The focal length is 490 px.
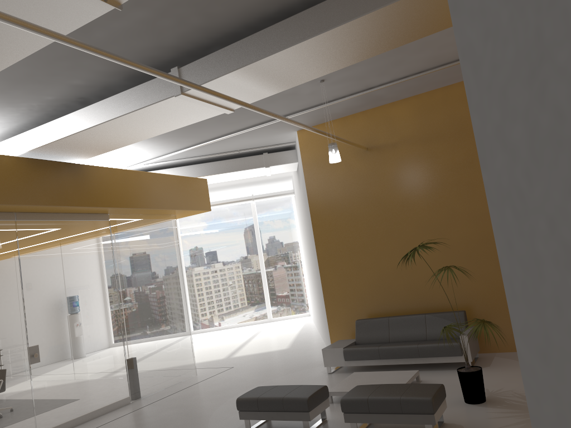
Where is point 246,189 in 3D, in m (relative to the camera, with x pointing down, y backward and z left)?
(-0.79, -16.04, 1.28)

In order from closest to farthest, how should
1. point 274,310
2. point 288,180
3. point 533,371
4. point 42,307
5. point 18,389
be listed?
point 533,371, point 18,389, point 42,307, point 288,180, point 274,310

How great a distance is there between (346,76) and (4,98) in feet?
15.0

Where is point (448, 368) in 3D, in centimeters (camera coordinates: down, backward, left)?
(234, -751, -248)

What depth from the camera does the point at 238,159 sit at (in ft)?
35.9

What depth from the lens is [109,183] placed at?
8.25 meters

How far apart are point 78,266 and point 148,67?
4.82 meters

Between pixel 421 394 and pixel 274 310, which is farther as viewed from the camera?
pixel 274 310

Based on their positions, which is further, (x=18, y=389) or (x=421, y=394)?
(x=18, y=389)

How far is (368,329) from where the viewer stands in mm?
8612

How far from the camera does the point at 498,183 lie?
1458 mm

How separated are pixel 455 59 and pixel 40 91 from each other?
224 inches

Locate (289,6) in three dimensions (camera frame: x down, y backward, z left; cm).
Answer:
(-211, -503, -4)

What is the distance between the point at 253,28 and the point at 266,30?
37cm

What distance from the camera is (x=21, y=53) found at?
4346 millimetres

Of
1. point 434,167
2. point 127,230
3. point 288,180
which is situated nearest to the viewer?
point 434,167

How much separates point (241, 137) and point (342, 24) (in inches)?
205

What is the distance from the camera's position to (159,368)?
912 cm

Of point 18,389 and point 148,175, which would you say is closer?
point 18,389

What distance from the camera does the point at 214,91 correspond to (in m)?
5.12

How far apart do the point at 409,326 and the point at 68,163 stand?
6.08 meters

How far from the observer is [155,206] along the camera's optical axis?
9105 mm

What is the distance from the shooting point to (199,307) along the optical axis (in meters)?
17.4
